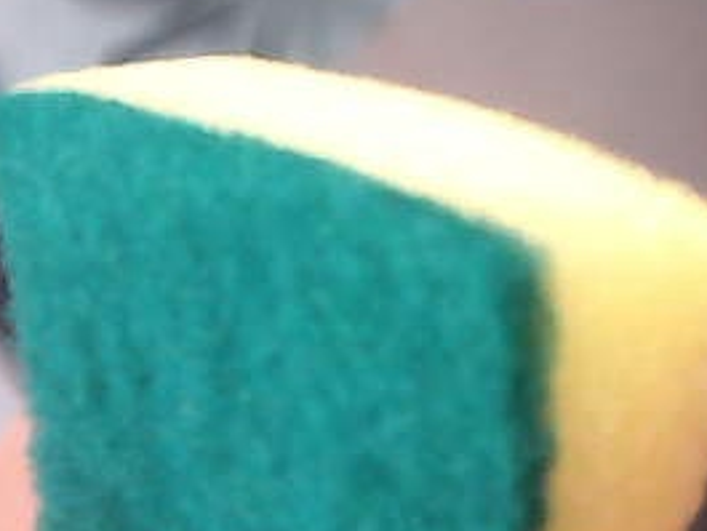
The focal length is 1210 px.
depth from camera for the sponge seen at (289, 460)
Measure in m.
I'd say 0.100 metres.
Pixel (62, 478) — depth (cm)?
The depth is 12.0 centimetres.
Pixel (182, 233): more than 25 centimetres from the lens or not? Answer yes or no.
no
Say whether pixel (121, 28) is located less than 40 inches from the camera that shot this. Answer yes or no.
yes
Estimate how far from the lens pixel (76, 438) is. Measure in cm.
Looks like 11.7 centimetres.
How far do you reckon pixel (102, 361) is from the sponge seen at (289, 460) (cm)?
The distance is about 2.2 centimetres.
